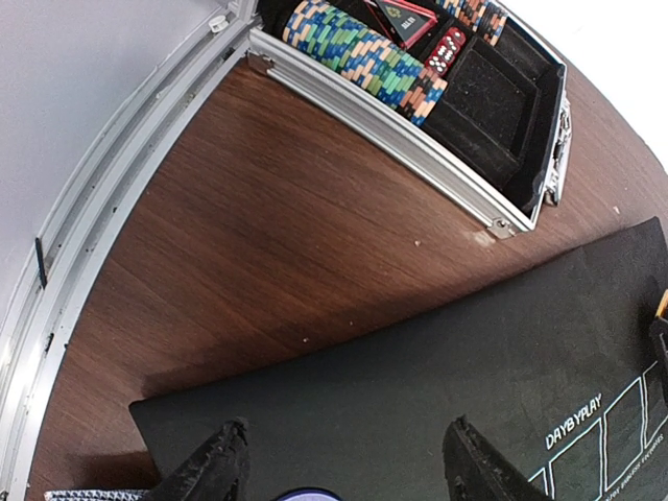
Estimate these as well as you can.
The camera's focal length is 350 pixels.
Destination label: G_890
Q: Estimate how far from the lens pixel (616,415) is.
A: Estimated at 0.24 meters.
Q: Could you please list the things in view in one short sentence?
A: An open metal case with poker chips, red dice and a card pack sits on a wooden table beside a black mat, with dark gripper fingers at the bottom edge.
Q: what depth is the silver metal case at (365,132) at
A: Maybe 0.20 meters.
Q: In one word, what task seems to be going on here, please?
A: Unpacking
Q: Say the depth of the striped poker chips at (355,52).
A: Looks like 0.17 meters.
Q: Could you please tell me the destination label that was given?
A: The destination label is G_890.
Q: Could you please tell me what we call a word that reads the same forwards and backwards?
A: A palindrome
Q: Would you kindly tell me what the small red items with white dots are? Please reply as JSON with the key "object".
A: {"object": "dice"}
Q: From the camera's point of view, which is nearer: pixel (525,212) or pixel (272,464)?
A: Pixel (272,464), I think.
